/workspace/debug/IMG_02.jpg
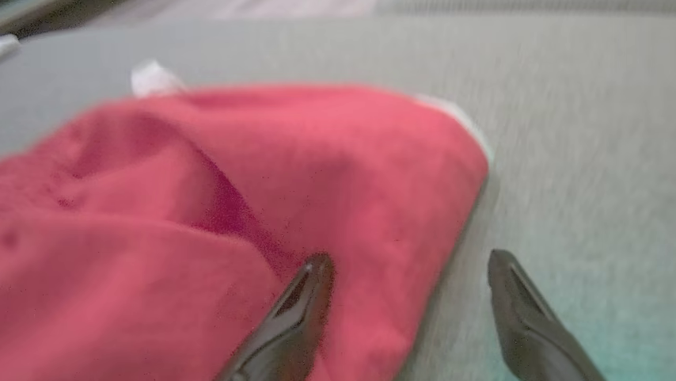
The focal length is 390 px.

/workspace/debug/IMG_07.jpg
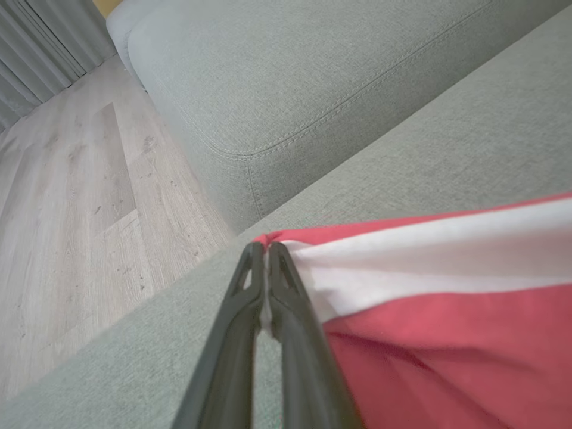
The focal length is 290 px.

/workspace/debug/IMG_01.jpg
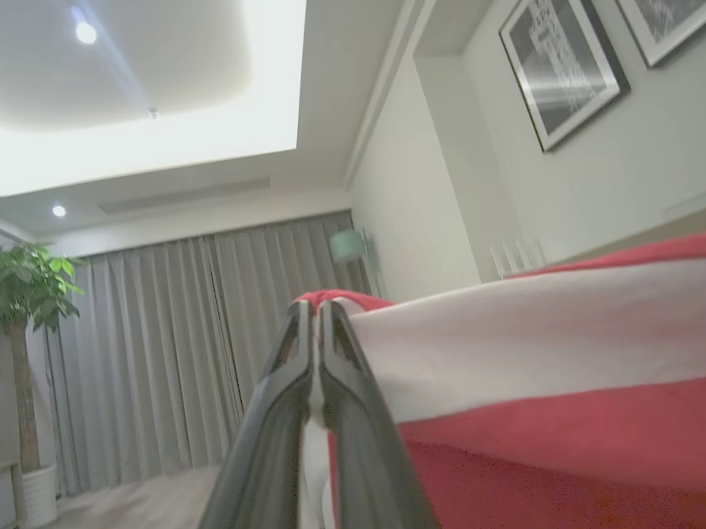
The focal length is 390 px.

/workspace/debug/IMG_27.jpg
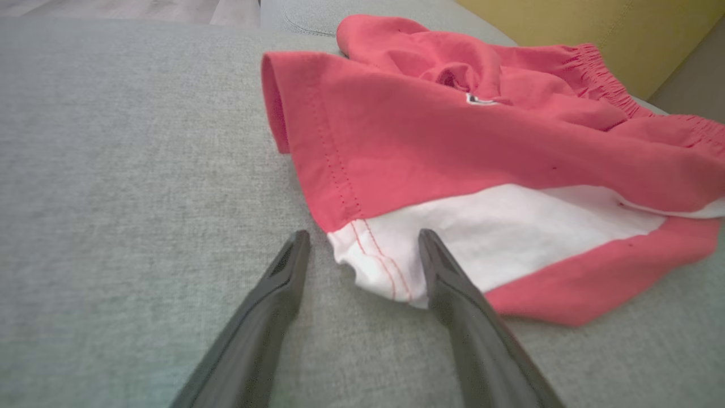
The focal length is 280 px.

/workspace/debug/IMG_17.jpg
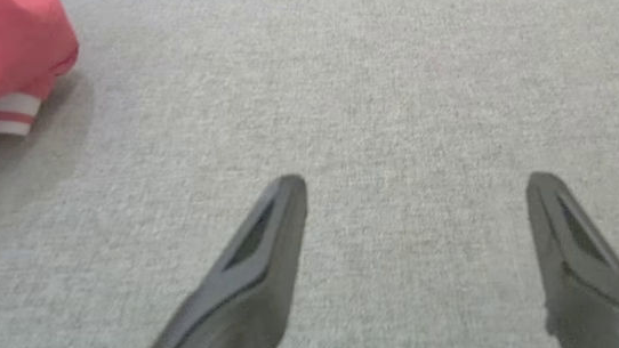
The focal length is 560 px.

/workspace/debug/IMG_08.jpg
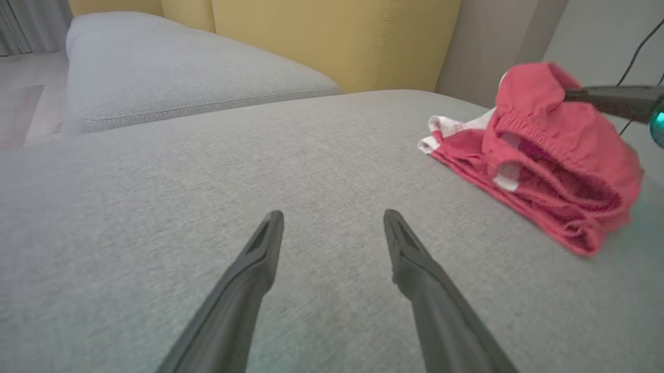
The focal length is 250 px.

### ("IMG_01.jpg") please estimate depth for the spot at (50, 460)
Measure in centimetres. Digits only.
264.7

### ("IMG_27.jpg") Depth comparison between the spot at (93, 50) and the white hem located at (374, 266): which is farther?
spot at (93, 50)

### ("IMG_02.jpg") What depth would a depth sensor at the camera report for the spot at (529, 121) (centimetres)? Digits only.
15.8

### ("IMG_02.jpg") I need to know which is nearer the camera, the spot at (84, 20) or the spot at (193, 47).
spot at (193, 47)

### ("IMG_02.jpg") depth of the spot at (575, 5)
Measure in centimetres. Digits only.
39.1

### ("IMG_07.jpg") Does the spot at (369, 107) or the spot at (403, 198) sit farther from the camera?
spot at (369, 107)

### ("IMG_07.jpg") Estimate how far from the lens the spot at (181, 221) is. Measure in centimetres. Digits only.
81.3

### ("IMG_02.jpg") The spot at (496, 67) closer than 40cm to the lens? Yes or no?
yes

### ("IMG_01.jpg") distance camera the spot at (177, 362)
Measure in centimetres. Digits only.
326.8

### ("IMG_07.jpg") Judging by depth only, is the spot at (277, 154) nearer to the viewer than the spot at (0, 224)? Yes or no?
yes

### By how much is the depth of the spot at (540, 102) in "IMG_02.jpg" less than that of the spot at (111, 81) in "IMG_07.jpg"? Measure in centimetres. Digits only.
190.4

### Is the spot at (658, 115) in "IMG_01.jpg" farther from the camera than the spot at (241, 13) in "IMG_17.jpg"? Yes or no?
yes

